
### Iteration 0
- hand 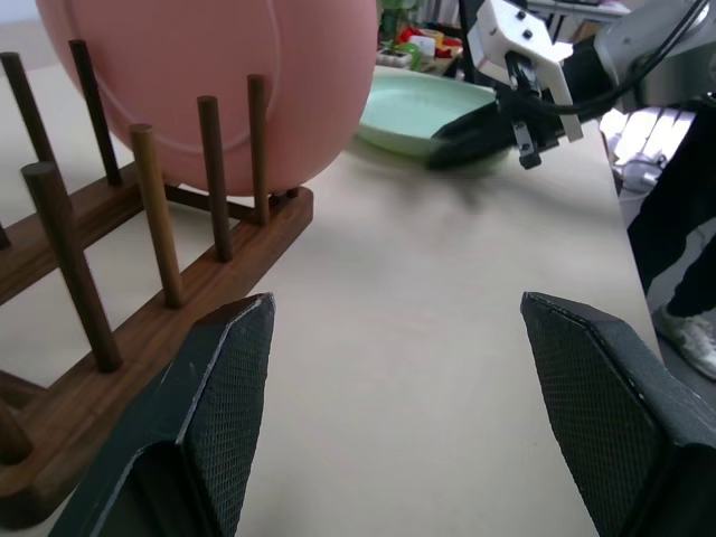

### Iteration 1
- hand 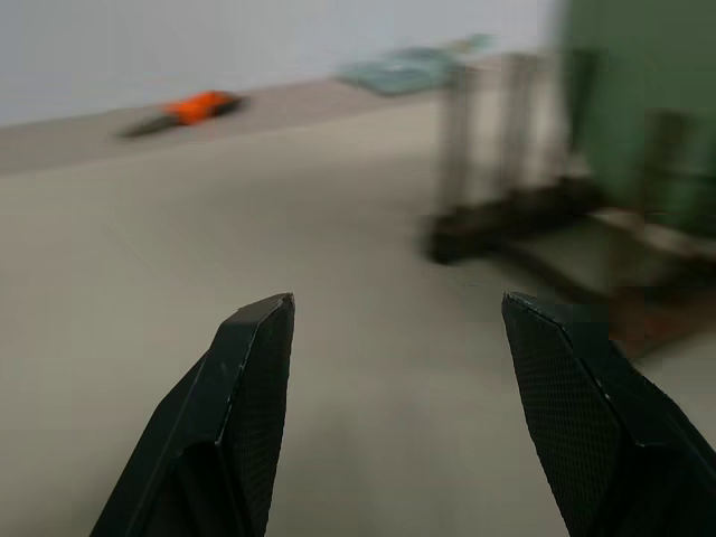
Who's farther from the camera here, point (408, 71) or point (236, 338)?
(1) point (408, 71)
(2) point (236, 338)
1
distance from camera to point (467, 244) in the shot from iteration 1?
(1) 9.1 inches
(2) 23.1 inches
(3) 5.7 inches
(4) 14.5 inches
1
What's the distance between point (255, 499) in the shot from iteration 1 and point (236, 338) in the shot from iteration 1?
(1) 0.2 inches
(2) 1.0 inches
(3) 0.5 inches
2
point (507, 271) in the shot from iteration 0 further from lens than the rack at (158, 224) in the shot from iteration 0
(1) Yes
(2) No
1
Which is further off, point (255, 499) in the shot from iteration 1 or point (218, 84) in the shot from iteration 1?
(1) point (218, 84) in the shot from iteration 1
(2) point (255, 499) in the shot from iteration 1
1
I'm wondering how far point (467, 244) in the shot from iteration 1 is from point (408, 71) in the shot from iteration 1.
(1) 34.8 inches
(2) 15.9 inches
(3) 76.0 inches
2
